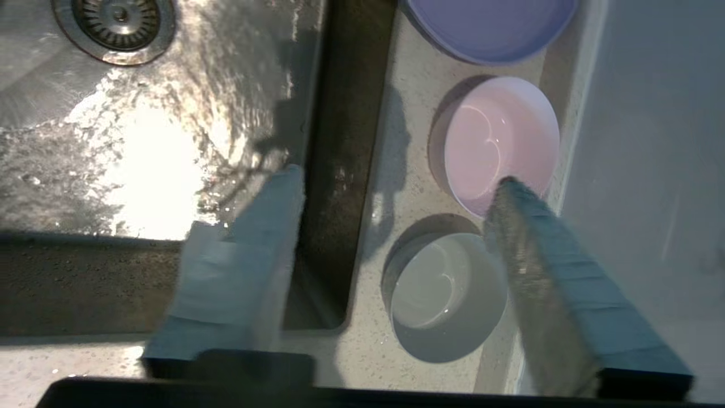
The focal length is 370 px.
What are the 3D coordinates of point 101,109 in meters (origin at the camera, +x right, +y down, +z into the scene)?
(-0.310, -0.114, 0.425)

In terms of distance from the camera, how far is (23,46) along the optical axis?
39.4 centimetres

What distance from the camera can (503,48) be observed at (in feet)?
1.06

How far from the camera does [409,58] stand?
32.7 centimetres

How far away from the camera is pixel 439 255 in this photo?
1.201ft

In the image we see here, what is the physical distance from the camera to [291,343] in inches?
12.82

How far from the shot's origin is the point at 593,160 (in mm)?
357

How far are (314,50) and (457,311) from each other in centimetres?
37.5

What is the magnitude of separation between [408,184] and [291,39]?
28.3 centimetres

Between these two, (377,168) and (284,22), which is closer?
(377,168)

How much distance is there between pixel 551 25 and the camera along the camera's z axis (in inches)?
13.03

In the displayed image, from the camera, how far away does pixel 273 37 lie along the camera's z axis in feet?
1.58

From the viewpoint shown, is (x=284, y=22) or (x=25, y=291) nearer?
(x=25, y=291)

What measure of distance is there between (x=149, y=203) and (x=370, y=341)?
0.32 metres

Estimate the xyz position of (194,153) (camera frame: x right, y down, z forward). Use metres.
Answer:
(-0.216, -0.066, 0.462)

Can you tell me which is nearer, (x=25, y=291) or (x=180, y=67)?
(x=25, y=291)

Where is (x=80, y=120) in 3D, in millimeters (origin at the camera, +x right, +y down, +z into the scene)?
(-329, -99, 419)

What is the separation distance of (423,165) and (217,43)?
31.5 centimetres

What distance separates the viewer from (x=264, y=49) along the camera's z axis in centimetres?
47.9

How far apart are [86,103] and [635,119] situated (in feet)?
1.90

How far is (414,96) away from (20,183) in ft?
1.45
